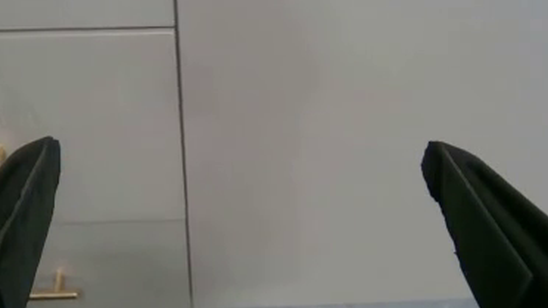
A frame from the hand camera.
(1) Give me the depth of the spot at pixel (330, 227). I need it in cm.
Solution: 59.1 cm
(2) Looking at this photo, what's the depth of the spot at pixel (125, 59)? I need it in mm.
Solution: 361 mm
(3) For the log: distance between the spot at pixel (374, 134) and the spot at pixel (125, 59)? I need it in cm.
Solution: 24.6 cm
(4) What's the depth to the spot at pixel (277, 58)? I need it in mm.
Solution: 390 mm
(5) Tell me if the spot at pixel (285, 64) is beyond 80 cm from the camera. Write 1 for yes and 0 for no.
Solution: 0
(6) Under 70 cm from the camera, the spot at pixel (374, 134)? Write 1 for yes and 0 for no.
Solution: 1
